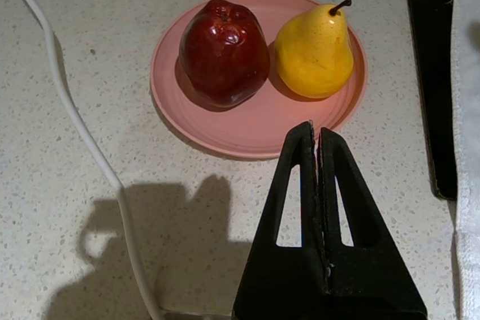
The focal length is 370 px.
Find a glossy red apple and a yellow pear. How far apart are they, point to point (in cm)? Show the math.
Glossy red apple: pixel (223, 51), depth: about 27.4 cm
Yellow pear: pixel (315, 51), depth: about 29.2 cm
Gap in the image plane: about 7.1 cm
Depth gap = 29.2 - 27.4 = 1.8 cm
Total distance = sqrt(gap in the image plane^2 + depth gap^2) = sqrt(7.1^2 + 1.8^2) = 7.3 cm
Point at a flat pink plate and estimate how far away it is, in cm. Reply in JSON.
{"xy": [252, 125], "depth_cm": 32.8}
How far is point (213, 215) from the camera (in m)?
0.293
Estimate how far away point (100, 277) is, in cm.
26.7
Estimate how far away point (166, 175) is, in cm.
30.7
